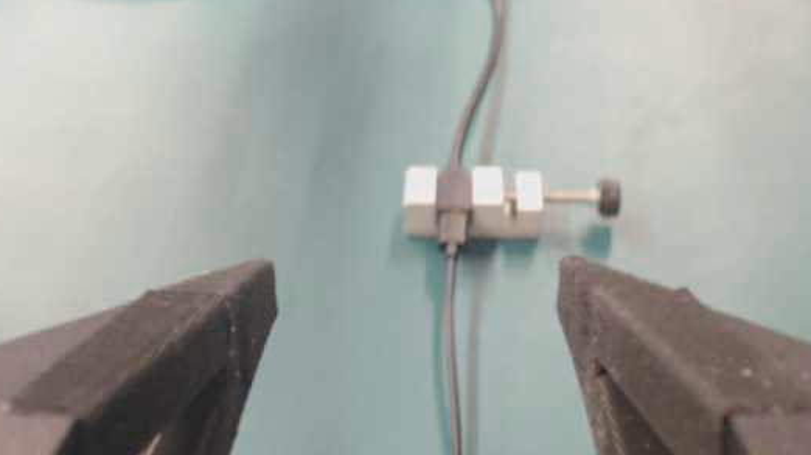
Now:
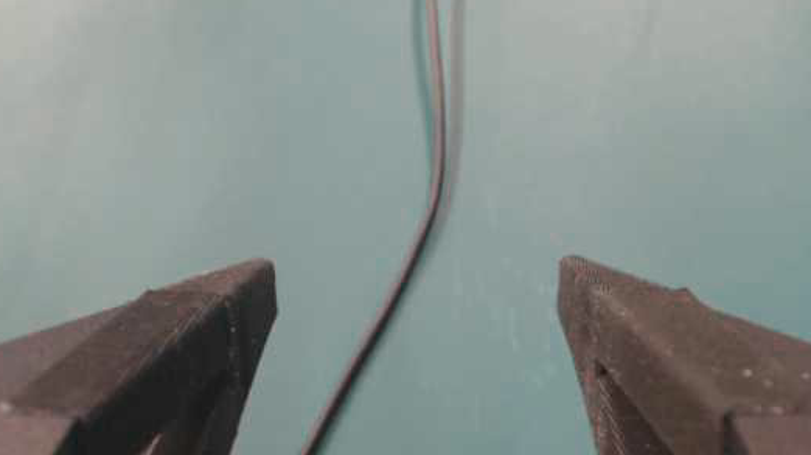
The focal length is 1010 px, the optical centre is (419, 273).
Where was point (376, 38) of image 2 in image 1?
[401, 370]
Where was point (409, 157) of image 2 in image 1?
out of view
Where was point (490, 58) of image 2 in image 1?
[502, 391]
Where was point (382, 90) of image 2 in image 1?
[406, 422]
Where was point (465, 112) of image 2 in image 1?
[480, 444]
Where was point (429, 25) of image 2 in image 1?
[448, 359]
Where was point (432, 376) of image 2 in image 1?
out of view
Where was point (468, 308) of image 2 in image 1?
out of view
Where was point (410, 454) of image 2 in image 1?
out of view
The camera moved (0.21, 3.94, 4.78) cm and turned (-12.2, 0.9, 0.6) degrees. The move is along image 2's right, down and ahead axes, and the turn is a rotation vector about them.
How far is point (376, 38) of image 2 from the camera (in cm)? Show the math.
Same point in image 1: (401, 370)
Lens distortion: small
With the camera's turn undone = (401, 370) rotated by (12.2, -0.9, -0.6) degrees = (385, 154)
Disparity in y = 154 − 38 = 116 px
Pixels from centre = 154 − 273 = -119 px
Depth = (focal length × move down − pixels from centre × move ahead) ÷ disparity = (1010 × 3.94 − (-119) × 4.78) ÷ 116 = (3979.4 − (-568.82)) ÷ 116 = 4548.22 ÷ 116 = 39.2 cm
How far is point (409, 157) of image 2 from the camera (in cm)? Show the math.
Same point in image 1: out of view, so can't triangulate
Estimated depth ≈ 35.2 cm
